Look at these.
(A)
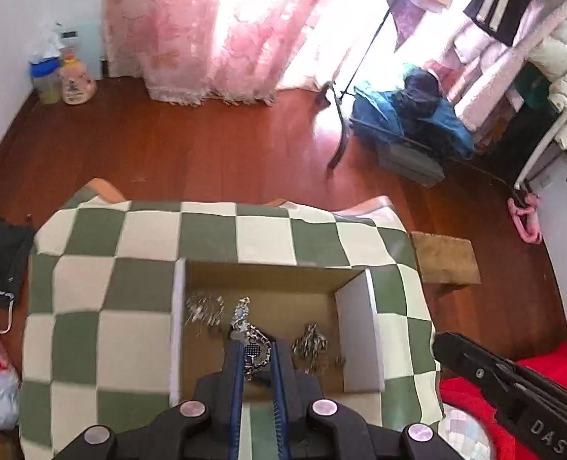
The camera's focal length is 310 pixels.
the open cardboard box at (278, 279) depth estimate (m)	0.30
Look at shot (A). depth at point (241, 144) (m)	1.10
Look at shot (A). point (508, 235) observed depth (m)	1.40
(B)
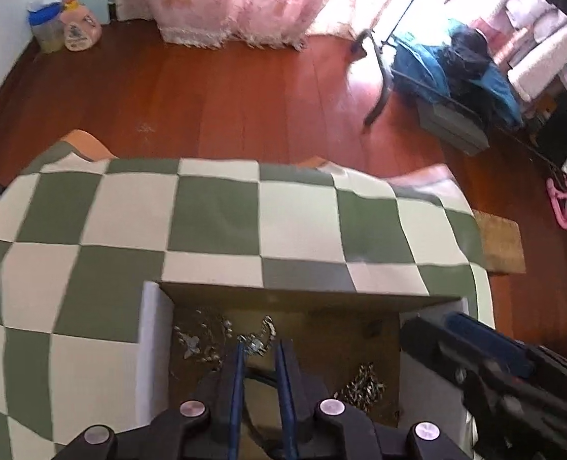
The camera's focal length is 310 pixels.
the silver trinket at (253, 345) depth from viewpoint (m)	0.19
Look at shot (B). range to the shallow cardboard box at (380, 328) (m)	0.22
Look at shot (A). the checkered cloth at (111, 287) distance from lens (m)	0.30
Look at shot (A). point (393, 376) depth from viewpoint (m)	0.32
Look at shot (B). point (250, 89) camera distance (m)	0.91
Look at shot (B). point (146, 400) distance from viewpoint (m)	0.11
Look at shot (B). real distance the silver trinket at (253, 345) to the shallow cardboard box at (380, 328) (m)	0.10
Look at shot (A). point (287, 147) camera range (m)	1.16
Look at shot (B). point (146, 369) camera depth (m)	0.11
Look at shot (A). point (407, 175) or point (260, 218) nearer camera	point (260, 218)
